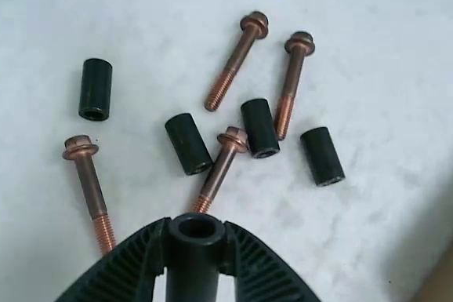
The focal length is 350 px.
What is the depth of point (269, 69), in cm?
24.3
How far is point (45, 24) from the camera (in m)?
0.231
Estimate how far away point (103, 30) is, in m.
0.236
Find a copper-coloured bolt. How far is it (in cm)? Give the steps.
Position in the image: (253, 24)
Endpoints: (205, 99), (263, 14)
Apparent size = √((263 - 205)² + (99 - 14)²) = 103 px
Physical size ≈ 7.1 cm
Depth = focal length · physical size / apparent size = 350 · 7.1 / 103 = 24.1 cm
